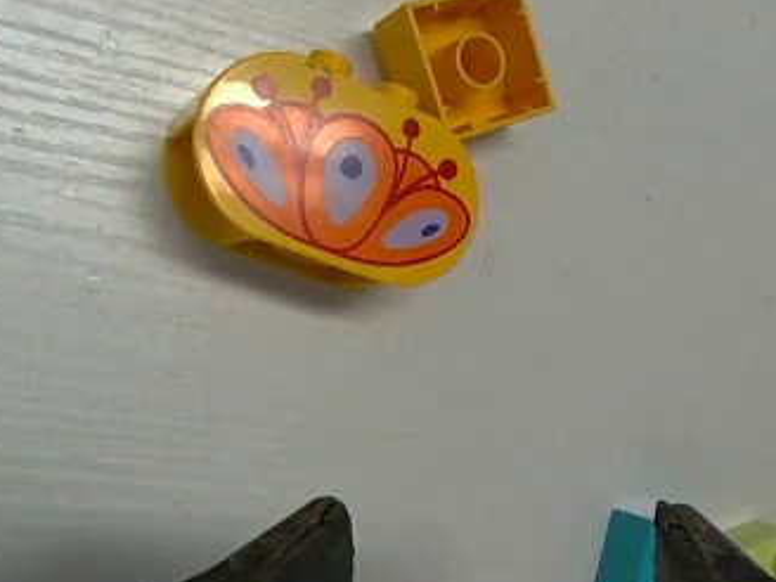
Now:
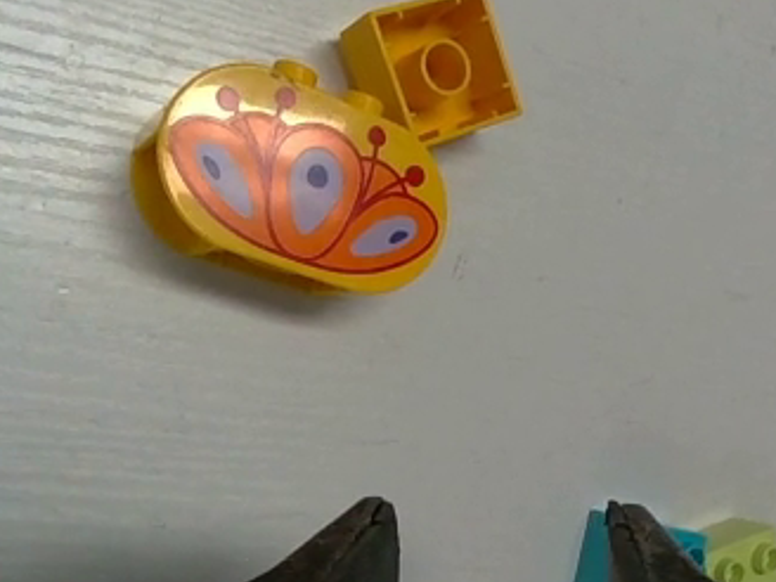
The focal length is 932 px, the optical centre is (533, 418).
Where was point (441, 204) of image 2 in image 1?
[473, 198]
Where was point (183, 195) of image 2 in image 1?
[217, 183]
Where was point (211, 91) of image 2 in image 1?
[247, 79]
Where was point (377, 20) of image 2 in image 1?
[413, 11]
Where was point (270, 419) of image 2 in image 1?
[296, 411]
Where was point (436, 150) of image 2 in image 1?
[469, 143]
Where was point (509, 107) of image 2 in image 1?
[543, 102]
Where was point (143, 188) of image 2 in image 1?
[176, 175]
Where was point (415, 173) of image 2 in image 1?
[448, 167]
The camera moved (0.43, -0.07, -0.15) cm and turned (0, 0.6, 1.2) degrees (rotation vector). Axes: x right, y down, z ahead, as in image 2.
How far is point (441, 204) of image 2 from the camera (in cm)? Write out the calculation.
In image 1: (473, 198)
Lens distortion: small
Corrected for the turn = (473, 198) rotated by (0, -0.6, -1.2) degrees = (459, 199)
Parallax in x = 459 - 441 = 18 px
Pixels from centre = 459 - 533 = -74 px
Depth = (focal length * move right - pixels from centre * move ahead) / parallax = (932 * 0.43 - (-74) * (-0.15)) / 18 = (400.76 - 11.1) / 18 = 389.66 / 18 = 21.6 cm
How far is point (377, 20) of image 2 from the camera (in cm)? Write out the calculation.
In image 1: (413, 11)
Lens distortion: small
Corrected for the turn = (413, 11) rotated by (0, -0.6, -1.2) degrees = (395, 13)
Parallax in x = 395 - 377 = 18 px
Pixels from centre = 395 - 533 = -138 px
Depth = (focal length * move right - pixels from centre * move ahead) / parallax = (932 * 0.43 - (-138) * (-0.15)) / 18 = (400.76 - 20.7) / 18 = 380.06 / 18 = 21.1 cm
